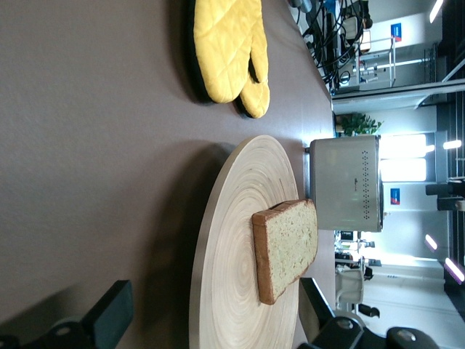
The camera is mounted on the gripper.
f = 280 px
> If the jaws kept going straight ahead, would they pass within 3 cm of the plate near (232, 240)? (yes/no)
Yes
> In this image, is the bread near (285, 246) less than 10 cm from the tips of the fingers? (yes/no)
No
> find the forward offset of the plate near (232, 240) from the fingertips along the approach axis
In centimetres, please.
12.2 cm
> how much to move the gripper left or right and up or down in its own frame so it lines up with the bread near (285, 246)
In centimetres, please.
7.7 cm right, 4.7 cm down
